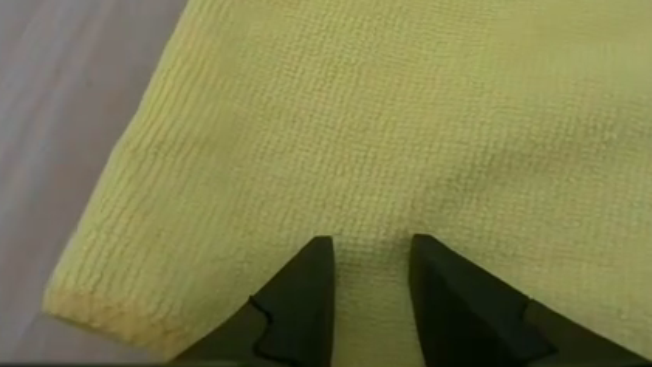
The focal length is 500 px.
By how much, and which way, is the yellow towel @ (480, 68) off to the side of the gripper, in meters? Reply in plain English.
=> Relative to the jaws, the side-to-side position of the yellow towel @ (480, 68) is 0.025 m to the right.
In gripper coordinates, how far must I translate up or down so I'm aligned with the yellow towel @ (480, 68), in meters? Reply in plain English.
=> For the arm to point straight at the yellow towel @ (480, 68), its up/down shift in the gripper's own frame is 0.039 m up.
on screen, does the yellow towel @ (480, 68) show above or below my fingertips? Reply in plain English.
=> The yellow towel @ (480, 68) appears above the fingertips in the frame.
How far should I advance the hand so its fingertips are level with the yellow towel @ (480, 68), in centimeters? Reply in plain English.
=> The gripper's remaining advance to be level with the yellow towel @ (480, 68) is 2.0 cm.
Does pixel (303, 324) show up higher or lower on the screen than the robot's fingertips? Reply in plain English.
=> Pixel (303, 324) is lower in the photo.
